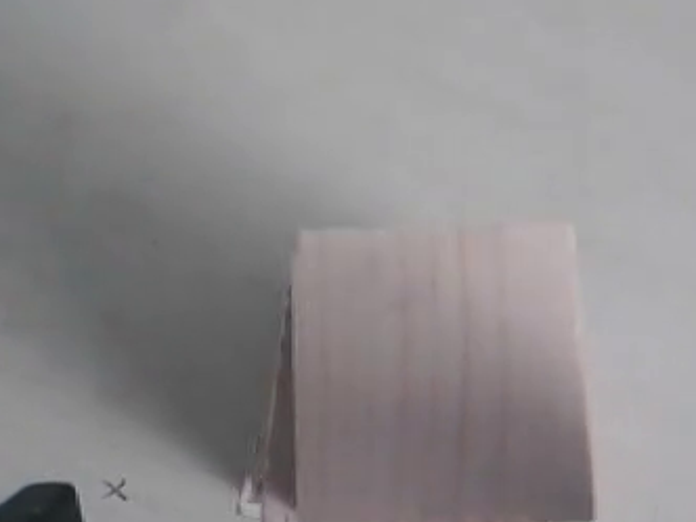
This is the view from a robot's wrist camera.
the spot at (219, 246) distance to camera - 36.9 centimetres
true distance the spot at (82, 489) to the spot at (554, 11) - 24.0 centimetres
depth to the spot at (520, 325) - 13.5 centimetres
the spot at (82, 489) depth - 35.3 centimetres
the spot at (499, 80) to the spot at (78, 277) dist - 16.7 centimetres
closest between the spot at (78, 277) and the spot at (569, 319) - the spot at (569, 319)
